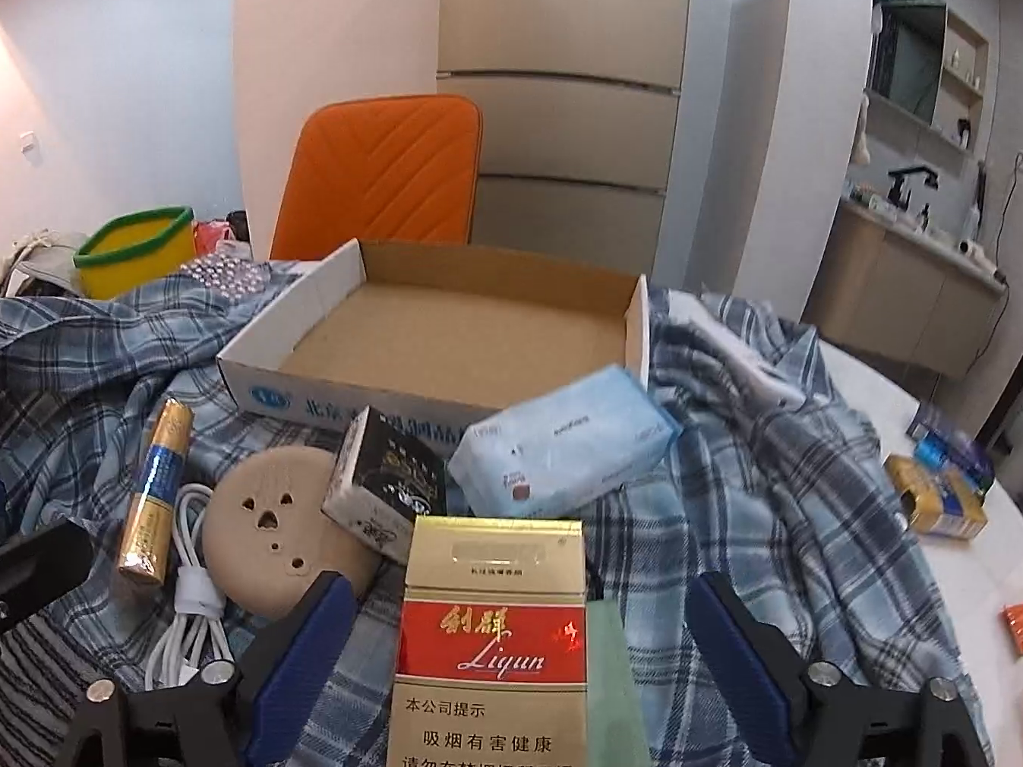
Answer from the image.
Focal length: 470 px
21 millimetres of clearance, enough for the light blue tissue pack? no
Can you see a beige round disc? yes
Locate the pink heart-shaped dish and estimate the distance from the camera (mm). This image doesn't seem to have a pink heart-shaped dish in it.
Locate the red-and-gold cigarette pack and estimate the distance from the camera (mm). 494,650, 124 millimetres
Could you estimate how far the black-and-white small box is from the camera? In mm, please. ~167 millimetres
